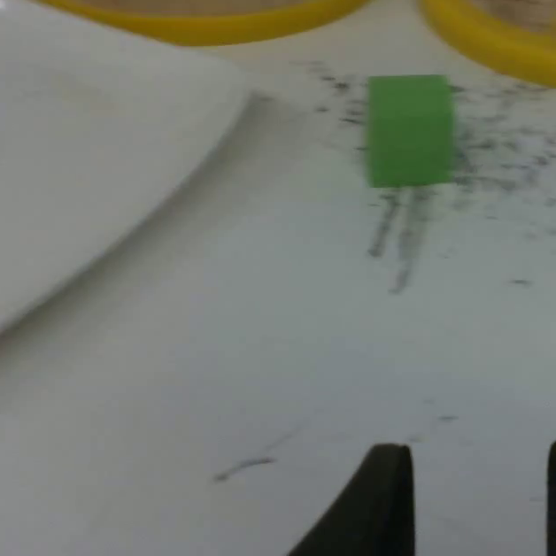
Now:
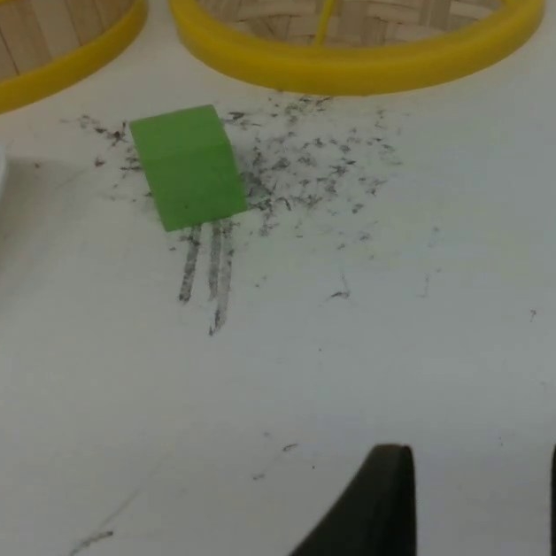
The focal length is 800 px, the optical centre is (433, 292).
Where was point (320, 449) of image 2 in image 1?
[473, 425]
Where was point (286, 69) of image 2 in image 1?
[512, 53]
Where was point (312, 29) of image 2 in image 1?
[547, 19]
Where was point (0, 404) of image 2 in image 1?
[200, 308]
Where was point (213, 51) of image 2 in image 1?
[447, 23]
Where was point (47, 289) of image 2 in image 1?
[257, 215]
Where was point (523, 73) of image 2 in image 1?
out of view
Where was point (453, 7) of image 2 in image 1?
out of view
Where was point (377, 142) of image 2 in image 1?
out of view
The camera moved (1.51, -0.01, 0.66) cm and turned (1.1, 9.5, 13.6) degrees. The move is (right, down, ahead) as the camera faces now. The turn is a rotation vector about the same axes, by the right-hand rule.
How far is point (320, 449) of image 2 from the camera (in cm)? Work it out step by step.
In image 1: (473, 425)
Lens distortion: small
With the camera's turn undone = (473, 425) rotated by (-1.1, -9.5, -13.6) degrees = (373, 444)
Disparity in x = 373 − 320 = 53 px
Pixels from centre = 373 − 433 = -60 px
Depth = (focal length × move right − pixels from centre × move ahead) ÷ disparity = (800 × 1.51 − (-60) × 0.66) ÷ 53 = (1208 − (-39.6)) ÷ 53 = 1247.6 ÷ 53 = 23.5 cm
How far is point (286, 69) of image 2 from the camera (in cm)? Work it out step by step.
In image 1: (512, 53)
Lens distortion: small
With the camera's turn undone = (512, 53) rotated by (-1.1, -9.5, -13.6) degrees = (324, 73)
Disparity in x = 324 − 286 = 38 px
Pixels from centre = 324 − 433 = -109 px
Depth = (focal length × move right − pixels from centre × move ahead) ÷ disparity = (800 × 1.51 − (-109) × 0.66) ÷ 38 = (1208 − (-71.94)) ÷ 38 = 1279.94 ÷ 38 = 33.7 cm
